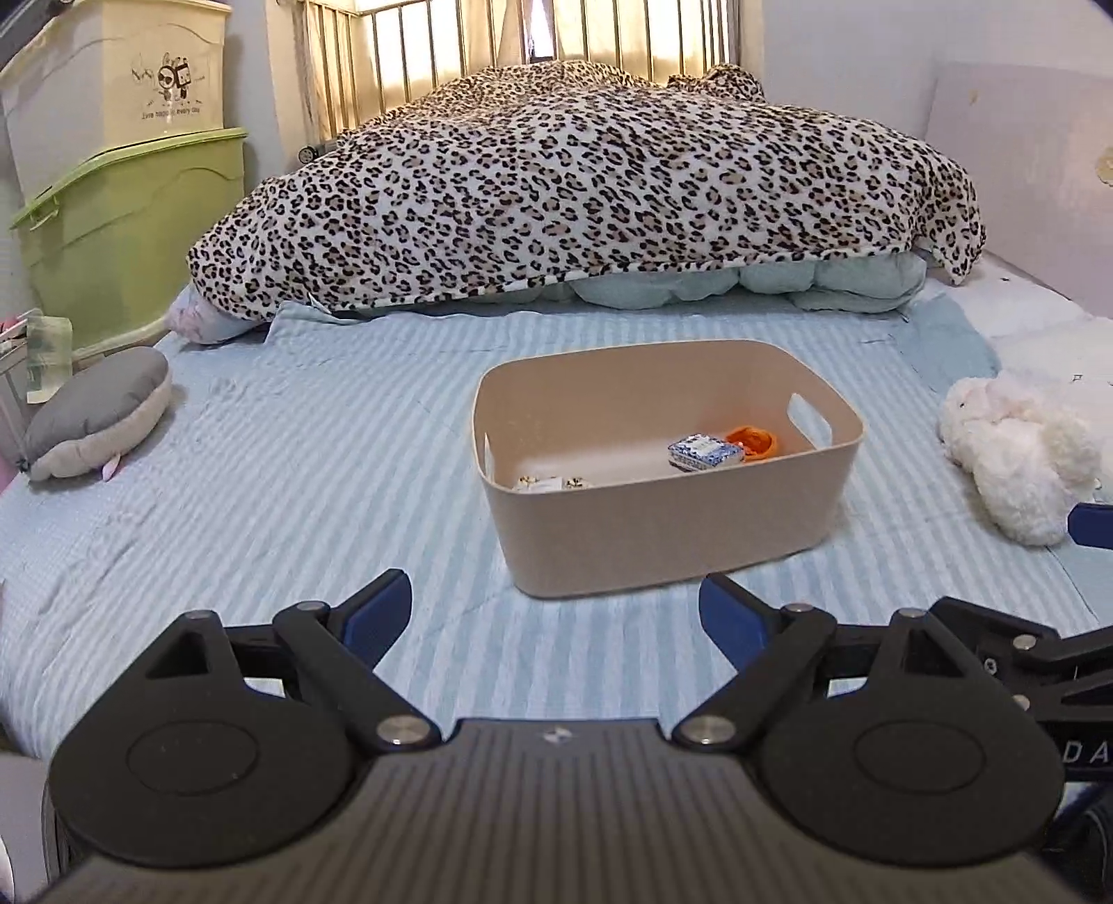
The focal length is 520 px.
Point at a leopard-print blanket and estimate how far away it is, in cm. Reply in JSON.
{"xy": [592, 181], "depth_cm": 74.0}
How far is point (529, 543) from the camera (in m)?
0.35
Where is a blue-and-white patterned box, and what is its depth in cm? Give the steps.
Pixel: (705, 450)
Opposite edges: (668, 457), (738, 445)
Apparent size = sqrt((738 - 668)^2 + (457 - 445)^2) = 71 px
True size ≈ 7.2 cm
Depth = focal length * true size / apparent size = 520 * 7.2 / 71 = 52.7 cm
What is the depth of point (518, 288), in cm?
84.5
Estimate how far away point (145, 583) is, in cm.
38.7
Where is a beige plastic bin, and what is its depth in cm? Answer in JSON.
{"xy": [668, 550], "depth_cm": 36.1}
